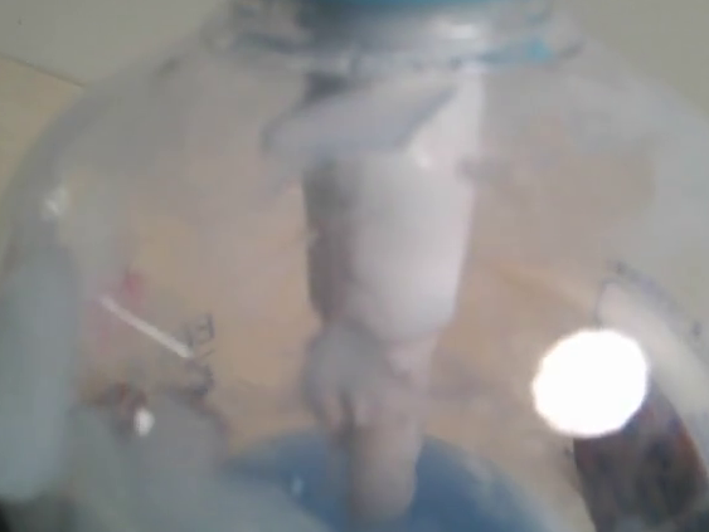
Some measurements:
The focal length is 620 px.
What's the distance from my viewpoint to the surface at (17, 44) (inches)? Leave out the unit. 20.1
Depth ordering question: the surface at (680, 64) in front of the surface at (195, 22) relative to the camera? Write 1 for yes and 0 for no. 1
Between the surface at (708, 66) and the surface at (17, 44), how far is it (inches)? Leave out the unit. 19.8
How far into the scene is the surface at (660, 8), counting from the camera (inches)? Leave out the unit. 10.1
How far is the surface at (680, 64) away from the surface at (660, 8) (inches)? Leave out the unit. 1.0
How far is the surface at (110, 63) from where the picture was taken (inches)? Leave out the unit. 18.2
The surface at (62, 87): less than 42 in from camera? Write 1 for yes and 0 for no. 1
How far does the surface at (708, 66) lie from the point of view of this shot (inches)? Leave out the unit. 10.3
